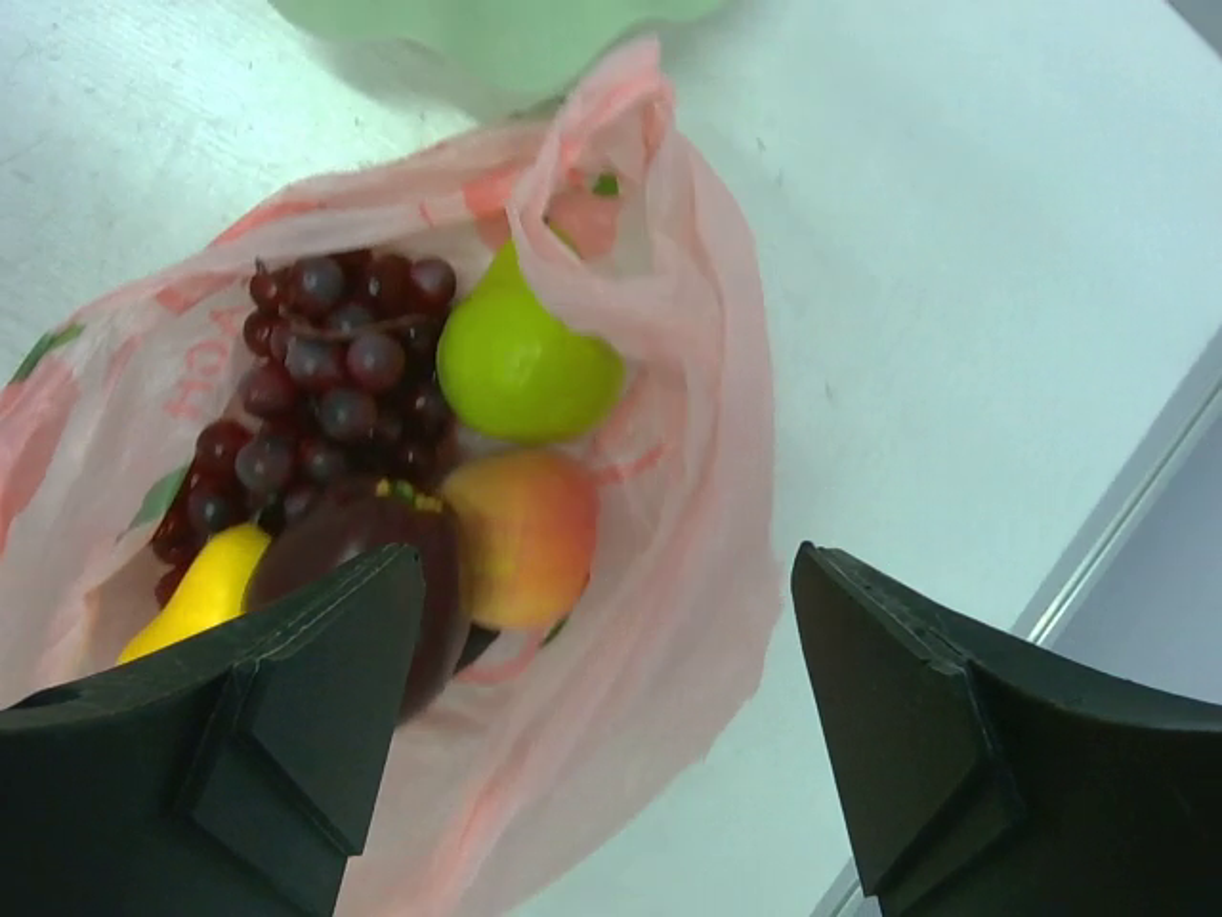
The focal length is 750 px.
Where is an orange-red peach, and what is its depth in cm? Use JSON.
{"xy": [524, 505], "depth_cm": 28.2}
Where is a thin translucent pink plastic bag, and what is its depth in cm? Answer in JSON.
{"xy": [545, 768], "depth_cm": 28.4}
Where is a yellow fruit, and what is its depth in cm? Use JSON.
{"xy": [205, 600], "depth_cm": 26.6}
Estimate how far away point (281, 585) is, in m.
0.238
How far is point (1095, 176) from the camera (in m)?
0.369
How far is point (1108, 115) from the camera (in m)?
0.362
